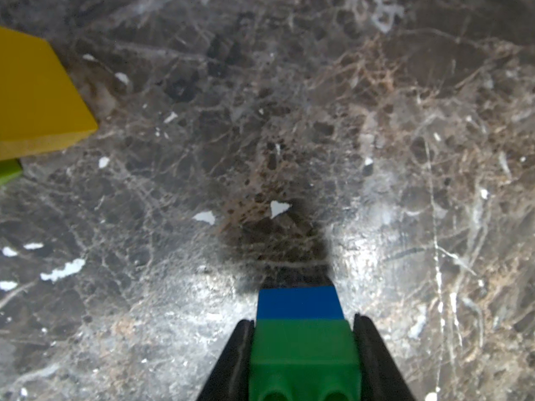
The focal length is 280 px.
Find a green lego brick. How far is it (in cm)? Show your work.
Location: (305, 365)
Edge pixels: (249, 374), (360, 374)
Span in pixels = 360 − 249 = 111 px
Actual span ≈ 2.8 cm
Depth = focal length × actual span ÷ span in pixels = 280 × 2.8 ÷ 111 = 7.1 cm
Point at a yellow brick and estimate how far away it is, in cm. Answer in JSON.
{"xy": [4, 64], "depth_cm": 7.5}
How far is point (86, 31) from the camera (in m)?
0.10
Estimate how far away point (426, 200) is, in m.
0.12
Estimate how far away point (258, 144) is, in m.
0.11
